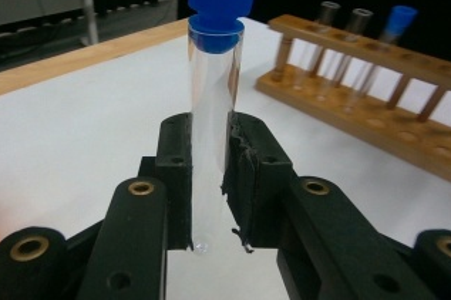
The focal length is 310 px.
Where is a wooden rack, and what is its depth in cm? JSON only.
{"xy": [437, 147], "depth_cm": 28.5}
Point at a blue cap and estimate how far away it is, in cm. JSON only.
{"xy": [403, 13], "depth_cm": 25.0}
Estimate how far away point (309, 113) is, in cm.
34.0
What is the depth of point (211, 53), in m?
0.068
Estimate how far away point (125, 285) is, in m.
0.050
